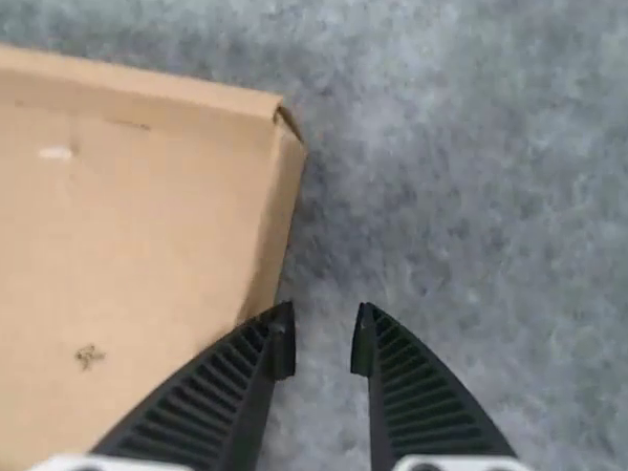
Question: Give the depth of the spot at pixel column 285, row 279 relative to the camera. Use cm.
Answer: 15.1 centimetres

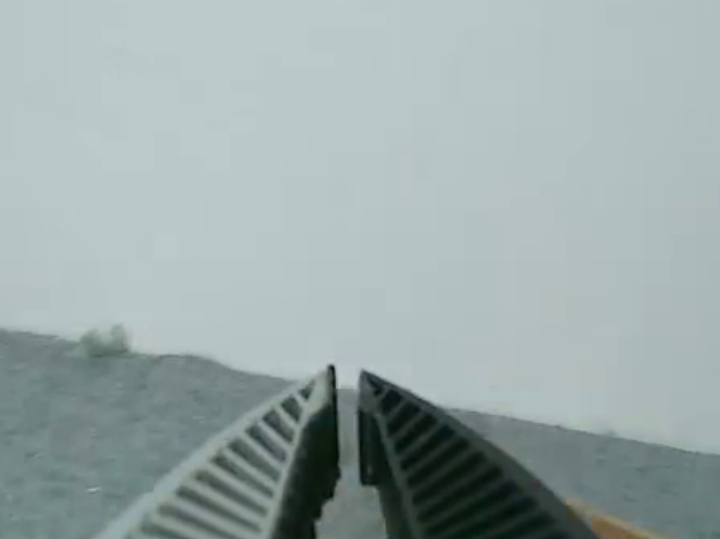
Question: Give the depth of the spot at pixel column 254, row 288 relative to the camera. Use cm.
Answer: 50.0 centimetres

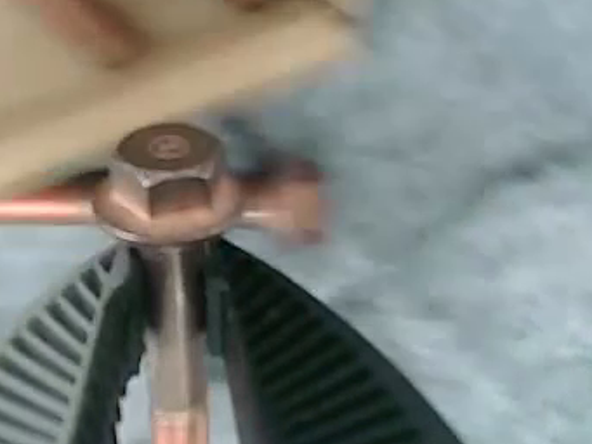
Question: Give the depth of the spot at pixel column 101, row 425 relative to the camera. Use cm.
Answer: 9.7 centimetres

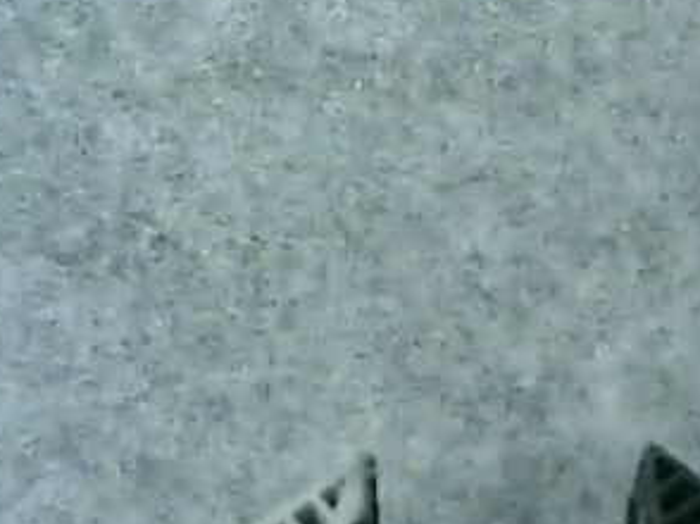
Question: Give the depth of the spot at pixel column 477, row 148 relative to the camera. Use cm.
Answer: 18.9 centimetres

